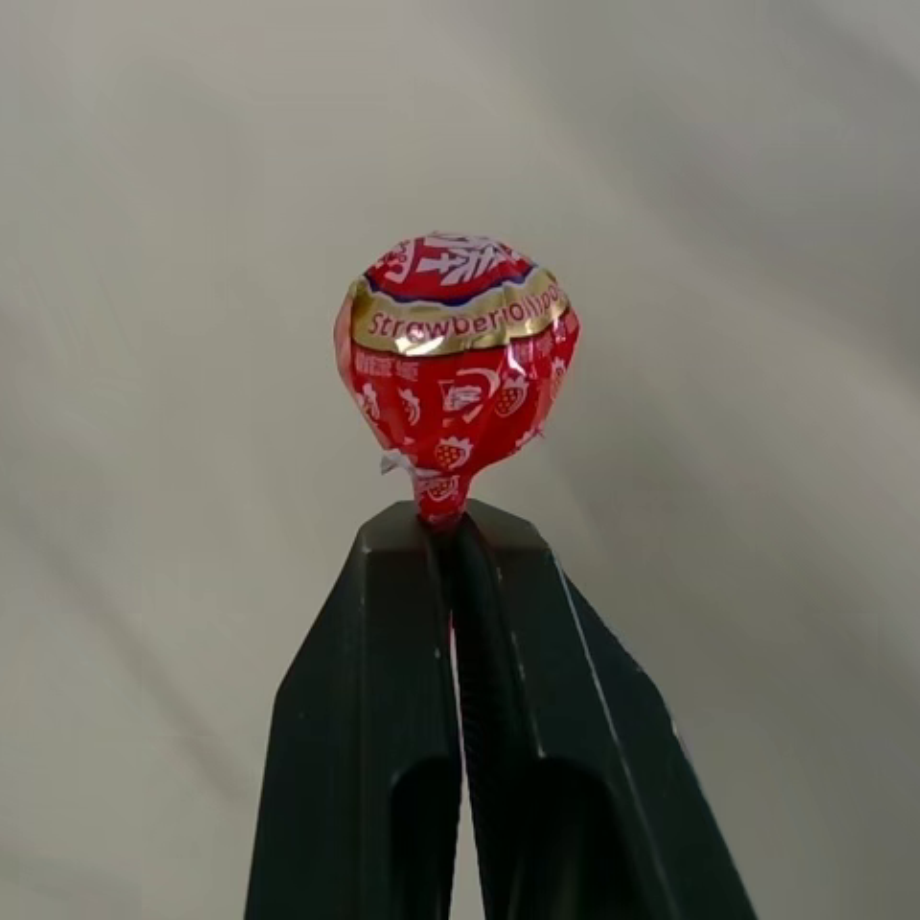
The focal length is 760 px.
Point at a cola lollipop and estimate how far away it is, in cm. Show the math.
Pixel: (457, 334)
Edge pixels: (358, 277), (529, 436)
Size in pixels = sqrt((529 - 358)**2 + (436 - 277)**2) = 233 px
True size ~ 2.7 cm
Distance from the camera = focal length * true size / size in pixels = 760 * 2.7 / 233 = 8.8 cm
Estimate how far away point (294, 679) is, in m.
0.067
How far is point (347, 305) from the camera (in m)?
0.089
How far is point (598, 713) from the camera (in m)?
0.062
